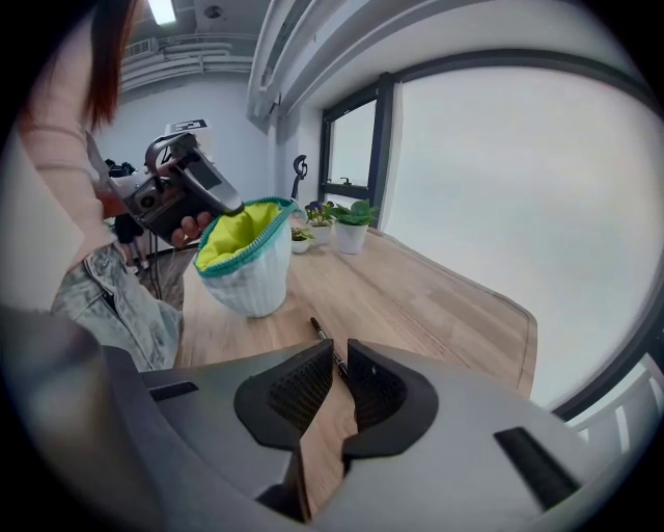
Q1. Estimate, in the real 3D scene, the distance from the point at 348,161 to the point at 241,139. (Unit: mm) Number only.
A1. 1895

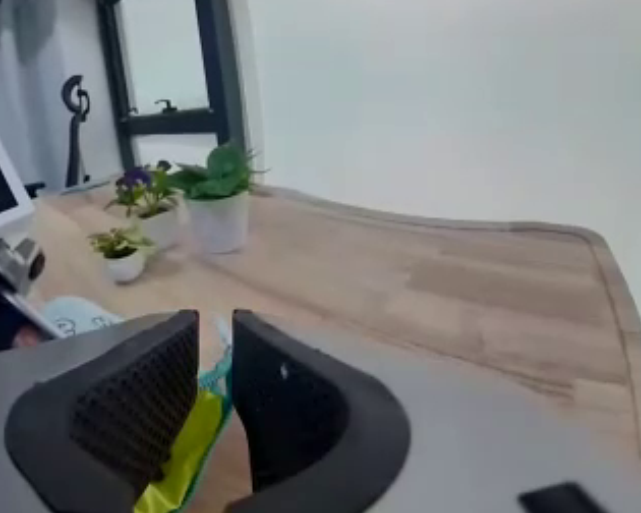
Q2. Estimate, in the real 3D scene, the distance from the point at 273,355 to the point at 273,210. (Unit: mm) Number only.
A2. 555

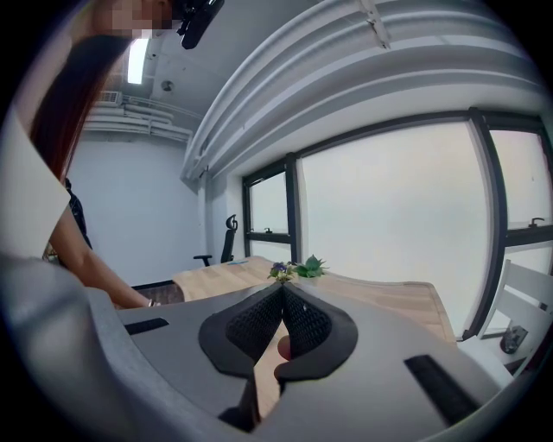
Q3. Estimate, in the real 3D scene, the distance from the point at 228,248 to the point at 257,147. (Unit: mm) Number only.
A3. 1155

